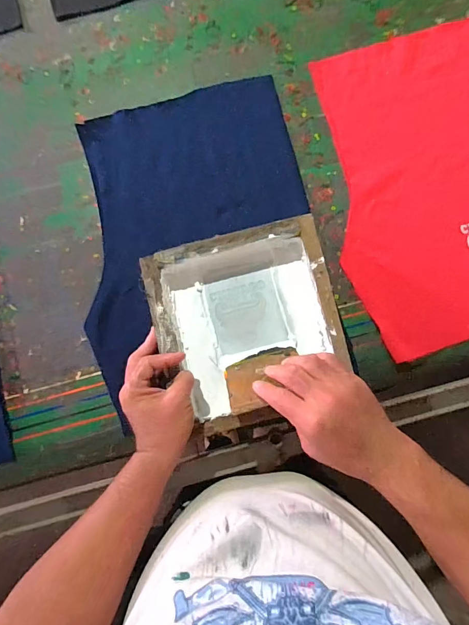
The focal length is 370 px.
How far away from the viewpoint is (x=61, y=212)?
23.04 inches

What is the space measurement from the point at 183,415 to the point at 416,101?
582 mm

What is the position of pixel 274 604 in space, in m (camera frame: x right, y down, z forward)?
(0.031, 0.224, 0.266)

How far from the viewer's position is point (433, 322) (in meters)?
0.520

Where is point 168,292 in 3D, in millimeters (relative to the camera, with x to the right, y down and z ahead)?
(-91, -25, 530)

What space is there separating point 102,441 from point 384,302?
1.485 ft

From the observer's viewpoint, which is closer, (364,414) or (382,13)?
(364,414)

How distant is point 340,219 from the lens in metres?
0.557

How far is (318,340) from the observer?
20.45 inches

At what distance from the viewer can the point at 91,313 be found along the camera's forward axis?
554 mm

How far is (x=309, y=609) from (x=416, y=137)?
0.619m

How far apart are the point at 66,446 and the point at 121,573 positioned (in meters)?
0.209

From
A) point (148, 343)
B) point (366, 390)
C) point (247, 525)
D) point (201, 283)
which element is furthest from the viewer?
point (201, 283)

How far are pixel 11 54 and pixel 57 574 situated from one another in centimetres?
75.5

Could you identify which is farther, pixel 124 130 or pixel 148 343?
pixel 124 130

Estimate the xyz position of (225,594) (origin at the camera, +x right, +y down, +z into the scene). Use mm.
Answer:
(-6, 224, 277)

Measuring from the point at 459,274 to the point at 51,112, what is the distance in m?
0.673

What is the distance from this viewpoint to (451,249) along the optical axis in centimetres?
54.1

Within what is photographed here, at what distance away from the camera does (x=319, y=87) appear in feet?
1.962

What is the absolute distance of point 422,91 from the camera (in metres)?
0.579

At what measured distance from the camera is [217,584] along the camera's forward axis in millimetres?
289

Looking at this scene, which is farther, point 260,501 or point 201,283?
point 201,283

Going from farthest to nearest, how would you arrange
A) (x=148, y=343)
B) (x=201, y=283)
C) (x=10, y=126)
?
1. (x=10, y=126)
2. (x=201, y=283)
3. (x=148, y=343)
